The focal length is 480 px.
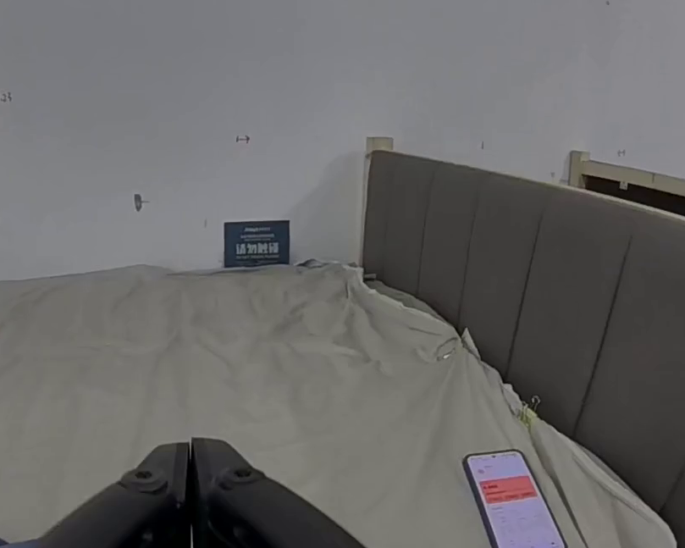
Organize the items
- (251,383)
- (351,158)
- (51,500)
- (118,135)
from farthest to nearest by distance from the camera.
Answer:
(351,158)
(118,135)
(251,383)
(51,500)

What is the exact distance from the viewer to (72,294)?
3.040 ft

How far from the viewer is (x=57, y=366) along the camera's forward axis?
0.643 meters

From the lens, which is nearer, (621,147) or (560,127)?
(560,127)

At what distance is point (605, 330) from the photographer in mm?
526

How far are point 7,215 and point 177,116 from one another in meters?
0.510

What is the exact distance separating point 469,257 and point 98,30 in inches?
38.00

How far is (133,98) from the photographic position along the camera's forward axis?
1.029m

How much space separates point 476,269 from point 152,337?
55.2cm

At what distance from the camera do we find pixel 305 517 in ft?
0.252

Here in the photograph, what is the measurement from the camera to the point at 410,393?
674mm

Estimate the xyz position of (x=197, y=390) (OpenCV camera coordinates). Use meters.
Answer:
(-0.197, 0.168, 0.645)

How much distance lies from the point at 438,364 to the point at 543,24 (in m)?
1.255

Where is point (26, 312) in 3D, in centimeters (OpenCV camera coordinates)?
(-61.6, 8.7, 80.6)

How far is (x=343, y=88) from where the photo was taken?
1.217 metres

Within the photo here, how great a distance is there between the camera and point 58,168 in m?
1.007

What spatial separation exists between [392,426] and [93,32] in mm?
1061

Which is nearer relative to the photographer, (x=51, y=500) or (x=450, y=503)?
(x=51, y=500)

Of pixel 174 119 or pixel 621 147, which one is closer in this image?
pixel 174 119

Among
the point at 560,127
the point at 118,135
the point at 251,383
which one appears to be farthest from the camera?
the point at 560,127

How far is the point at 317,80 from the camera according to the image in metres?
1.185

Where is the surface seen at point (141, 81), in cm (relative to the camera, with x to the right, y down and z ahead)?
(-46.7, -46.8, 102.4)

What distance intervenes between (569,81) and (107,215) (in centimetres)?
153.2
